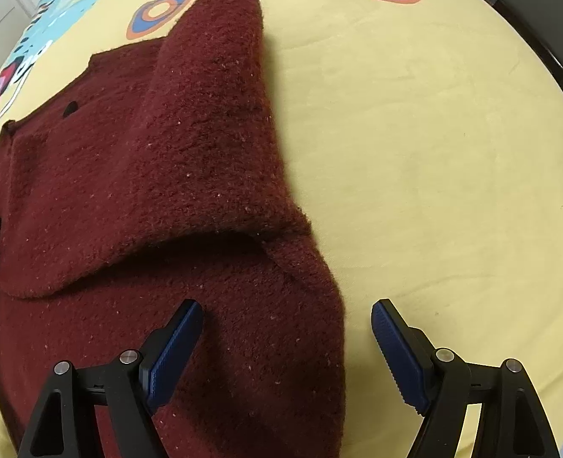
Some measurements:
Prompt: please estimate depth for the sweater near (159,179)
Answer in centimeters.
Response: about 11.1 cm

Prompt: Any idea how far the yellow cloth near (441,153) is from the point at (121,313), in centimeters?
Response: about 21.6 cm

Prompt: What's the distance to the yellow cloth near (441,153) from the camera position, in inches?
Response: about 5.3 in

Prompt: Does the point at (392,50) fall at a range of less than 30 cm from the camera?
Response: yes

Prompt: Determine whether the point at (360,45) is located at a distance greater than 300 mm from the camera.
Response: no

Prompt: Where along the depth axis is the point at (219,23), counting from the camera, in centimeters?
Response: about 12.0 cm

